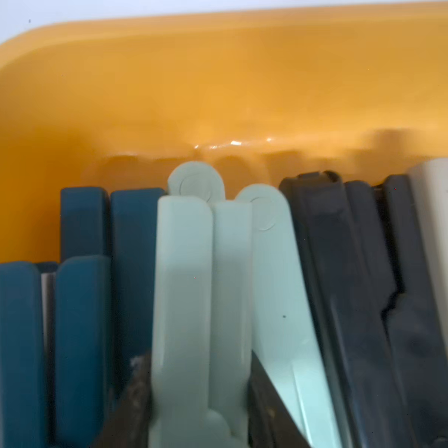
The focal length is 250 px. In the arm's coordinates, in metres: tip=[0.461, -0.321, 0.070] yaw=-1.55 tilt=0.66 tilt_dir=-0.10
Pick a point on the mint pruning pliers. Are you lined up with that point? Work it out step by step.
Mint pruning pliers: pixel (189, 291)
Spot straight below the gripper: (197, 361)
Error right in the picture ≈ -0.004 m
Error up in the picture ≈ 0.026 m
Picture right, in the arm's axes = (cos(yaw), sin(yaw)) = (cos(-1.55), sin(-1.55)) = (0.021, -1.000)
Picture up, in the arm's axes = (-sin(yaw), cos(yaw)) = (1.000, 0.021)
Move = error right · picture right + error up · picture up = -0.004 · (0.021, -1.000) + 0.026 · (1.000, 0.021) = (0.026, 0.005) m
Target = tip + move = (0.461, -0.321) + (0.026, 0.005) = (0.487, -0.316) m
Length of the move = √(0.026² + 0.005²) = 0.026 m
Lined up (within 0.02 m)? 0.026 ≥ 0.02, so no
